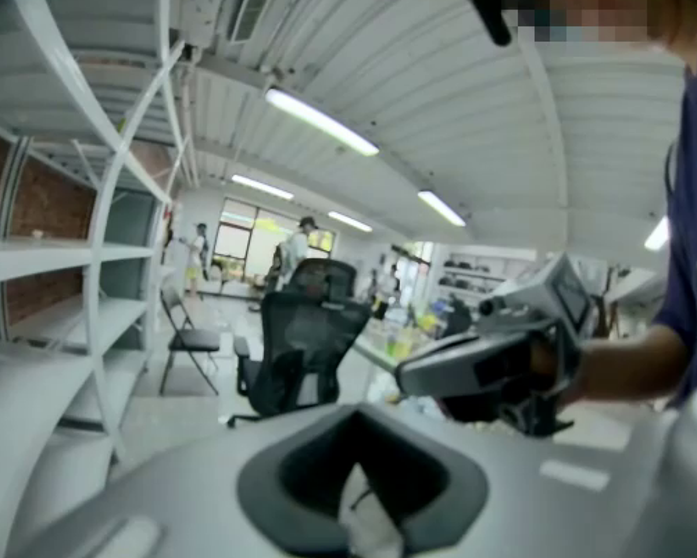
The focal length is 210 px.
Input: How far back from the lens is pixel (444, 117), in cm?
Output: Around 174.7 cm.
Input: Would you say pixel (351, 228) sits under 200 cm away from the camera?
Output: Nope
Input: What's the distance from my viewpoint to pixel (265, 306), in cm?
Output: The camera is 74.6 cm from pixel (265, 306).
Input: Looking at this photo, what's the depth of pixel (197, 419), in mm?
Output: It's about 1005 mm away.
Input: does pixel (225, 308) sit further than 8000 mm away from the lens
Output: Nope
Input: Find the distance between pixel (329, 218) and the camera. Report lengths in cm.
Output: 490.5 cm.
